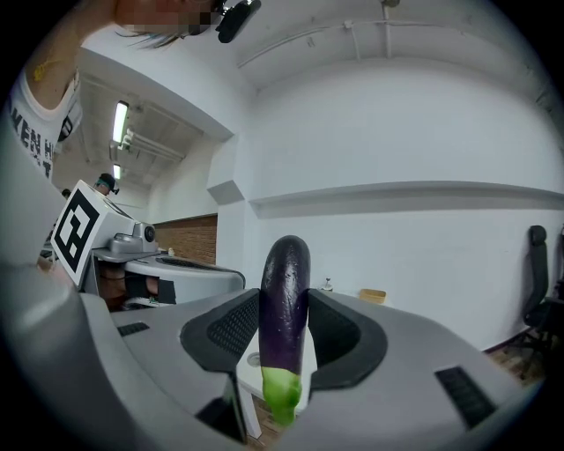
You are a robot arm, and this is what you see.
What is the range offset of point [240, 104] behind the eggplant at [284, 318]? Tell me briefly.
Roughly 45.7 inches farther from the camera.
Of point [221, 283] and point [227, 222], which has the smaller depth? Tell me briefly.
Point [221, 283] is closer to the camera.
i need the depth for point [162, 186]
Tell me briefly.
It's 130.2 inches away.
